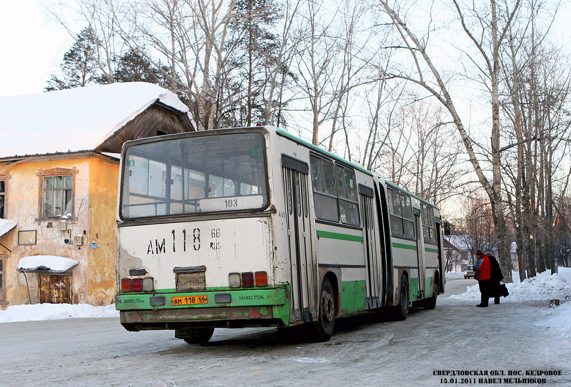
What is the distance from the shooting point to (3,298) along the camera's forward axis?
25.1 m

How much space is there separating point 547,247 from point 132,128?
3261 cm

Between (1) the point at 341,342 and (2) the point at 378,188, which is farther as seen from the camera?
(2) the point at 378,188

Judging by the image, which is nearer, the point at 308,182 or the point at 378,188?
the point at 308,182

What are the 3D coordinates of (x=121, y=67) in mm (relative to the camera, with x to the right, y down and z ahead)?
(-11555, -8897, 46125)

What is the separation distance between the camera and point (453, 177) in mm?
27219

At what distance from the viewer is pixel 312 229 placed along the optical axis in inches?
387

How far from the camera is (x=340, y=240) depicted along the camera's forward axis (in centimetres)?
1111

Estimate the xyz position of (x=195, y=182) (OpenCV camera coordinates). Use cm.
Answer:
(-126, -16, 913)

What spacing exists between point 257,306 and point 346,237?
10.7 ft

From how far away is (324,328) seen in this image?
10.2 meters

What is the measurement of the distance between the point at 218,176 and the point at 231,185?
217 millimetres

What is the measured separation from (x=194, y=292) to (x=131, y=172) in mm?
2078

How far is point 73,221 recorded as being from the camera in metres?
24.3

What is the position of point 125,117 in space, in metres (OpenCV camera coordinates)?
(-6.46, -3.07, 26.42)

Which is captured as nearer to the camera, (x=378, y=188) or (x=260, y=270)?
(x=260, y=270)

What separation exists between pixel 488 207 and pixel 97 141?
91.6 feet

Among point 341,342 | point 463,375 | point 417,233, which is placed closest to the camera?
point 463,375

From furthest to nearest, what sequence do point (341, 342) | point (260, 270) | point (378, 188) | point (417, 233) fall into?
point (417, 233) → point (378, 188) → point (341, 342) → point (260, 270)

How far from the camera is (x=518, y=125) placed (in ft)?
113

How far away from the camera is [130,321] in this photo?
909 cm

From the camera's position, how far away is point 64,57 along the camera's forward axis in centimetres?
5088

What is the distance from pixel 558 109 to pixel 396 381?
23632mm
